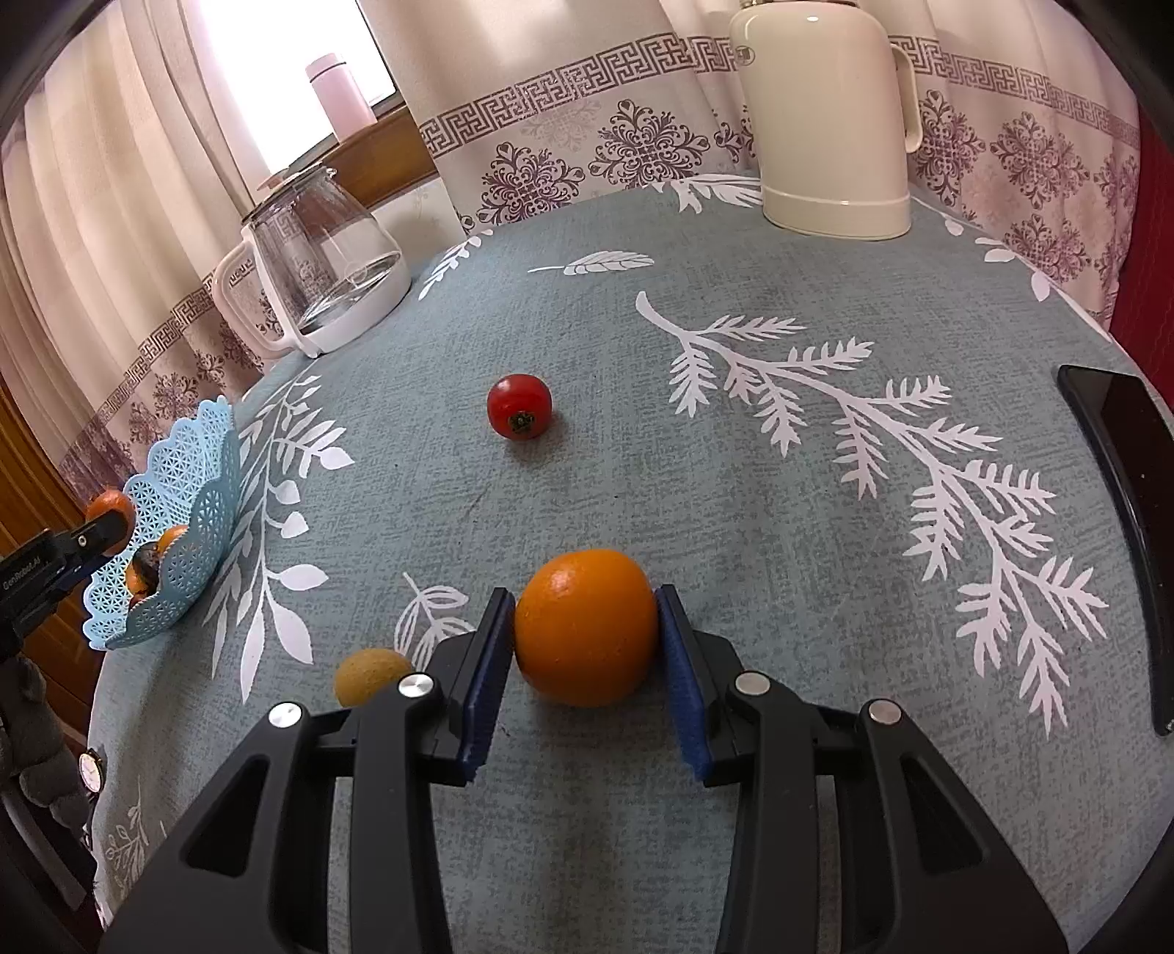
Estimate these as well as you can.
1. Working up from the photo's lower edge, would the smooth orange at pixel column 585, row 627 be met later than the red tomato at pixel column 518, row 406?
No
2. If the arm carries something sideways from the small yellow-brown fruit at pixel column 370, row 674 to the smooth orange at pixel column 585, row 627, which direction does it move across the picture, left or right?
Right
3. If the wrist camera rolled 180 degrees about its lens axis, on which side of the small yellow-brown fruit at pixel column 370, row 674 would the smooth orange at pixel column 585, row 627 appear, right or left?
Left
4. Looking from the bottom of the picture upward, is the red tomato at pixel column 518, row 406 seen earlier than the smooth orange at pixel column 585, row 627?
No
